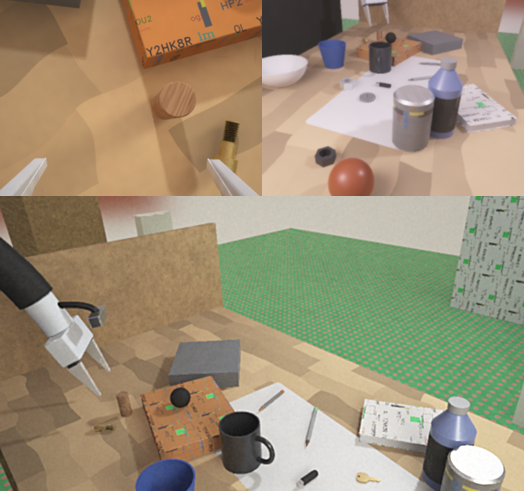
Report the point-to-point distance between the bolt @ <229, 146> and the cylinder @ <174, 101>.
Straight line: 3 inches.
What depth does the camera see the cylinder @ <174, 101> at?
6 inches or so.
What depth would a depth sensor at the camera report for pixel <236, 93>?
It's 8 inches away.
From where this photo was taken, how far away is pixel <75, 32>?
Somewhere near 9 inches.
Please estimate how far pixel <75, 32> lies from pixel <94, 101>.
Around 3 inches.
